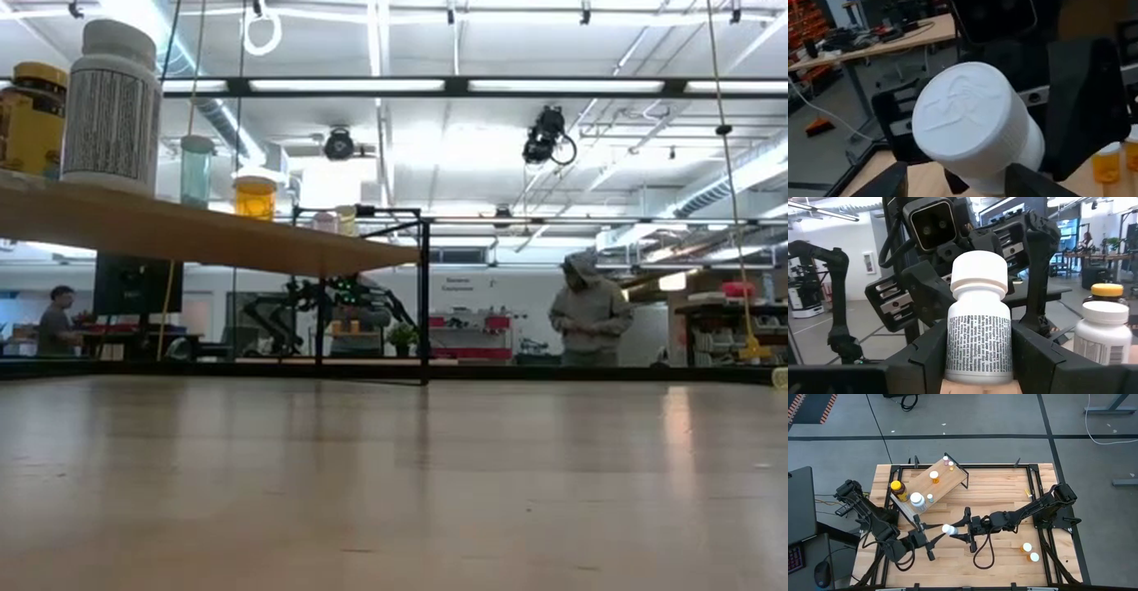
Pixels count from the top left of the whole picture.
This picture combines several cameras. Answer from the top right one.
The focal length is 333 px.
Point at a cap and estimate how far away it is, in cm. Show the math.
Position in the image: (966, 120)
Endpoints: (931, 81), (1012, 161)
Size in pixels = sqrt((1012 - 931)^2 + (161 - 81)^2) = 114 px
Real size ≈ 3.6 cm
Depth = focal length * real size / size in pixels = 333 * 3.6 / 114 = 10.5 cm
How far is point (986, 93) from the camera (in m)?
0.100
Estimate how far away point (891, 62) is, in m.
4.196
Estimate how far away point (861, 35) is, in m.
2.747
